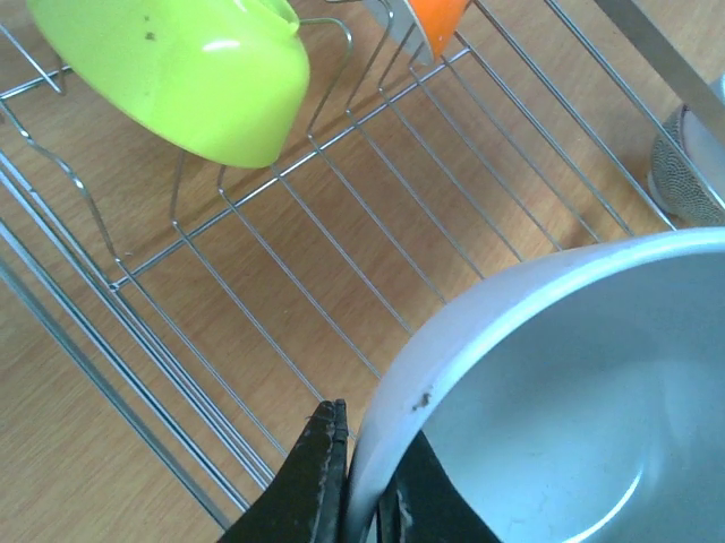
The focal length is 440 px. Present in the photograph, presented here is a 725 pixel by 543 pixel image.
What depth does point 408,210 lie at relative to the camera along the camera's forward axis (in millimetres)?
291

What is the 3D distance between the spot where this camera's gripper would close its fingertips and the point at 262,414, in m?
0.153

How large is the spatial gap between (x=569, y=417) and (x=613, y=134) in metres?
0.333

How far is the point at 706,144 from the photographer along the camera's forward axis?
0.301 m

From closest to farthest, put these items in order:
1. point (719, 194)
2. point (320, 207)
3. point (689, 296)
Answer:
point (689, 296) → point (320, 207) → point (719, 194)

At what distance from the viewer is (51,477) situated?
19.9 cm

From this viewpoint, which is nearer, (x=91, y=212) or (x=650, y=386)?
(x=650, y=386)

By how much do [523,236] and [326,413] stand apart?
0.267 meters

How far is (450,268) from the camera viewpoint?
0.289 meters

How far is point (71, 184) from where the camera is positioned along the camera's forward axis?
23.5 centimetres

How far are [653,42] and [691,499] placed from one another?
0.245 meters

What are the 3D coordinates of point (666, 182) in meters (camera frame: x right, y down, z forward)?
(0.238, -0.066, 0.340)

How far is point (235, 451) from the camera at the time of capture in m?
0.220

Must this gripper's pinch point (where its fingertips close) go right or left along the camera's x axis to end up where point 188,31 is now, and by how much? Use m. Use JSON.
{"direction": "left", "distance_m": 0.058}

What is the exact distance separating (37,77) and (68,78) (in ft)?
0.048

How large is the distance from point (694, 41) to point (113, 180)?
54.1 centimetres

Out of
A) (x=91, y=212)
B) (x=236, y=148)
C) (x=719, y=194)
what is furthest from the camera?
(x=719, y=194)

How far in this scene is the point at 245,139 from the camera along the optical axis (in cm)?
18.1

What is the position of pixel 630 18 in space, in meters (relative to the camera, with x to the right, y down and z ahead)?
(0.154, -0.142, 0.250)

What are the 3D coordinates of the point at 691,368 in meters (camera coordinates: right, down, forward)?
(0.086, 0.026, 0.113)

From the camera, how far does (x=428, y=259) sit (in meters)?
0.286

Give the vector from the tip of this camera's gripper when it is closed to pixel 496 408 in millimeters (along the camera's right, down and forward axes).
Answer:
(35, 3, 19)

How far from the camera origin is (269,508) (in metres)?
0.054

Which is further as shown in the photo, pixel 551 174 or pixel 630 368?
pixel 551 174

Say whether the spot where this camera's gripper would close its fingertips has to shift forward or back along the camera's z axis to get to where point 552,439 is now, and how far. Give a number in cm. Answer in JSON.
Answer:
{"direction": "forward", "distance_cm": 2.4}

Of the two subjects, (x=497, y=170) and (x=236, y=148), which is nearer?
(x=236, y=148)

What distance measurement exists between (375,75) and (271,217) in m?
0.134
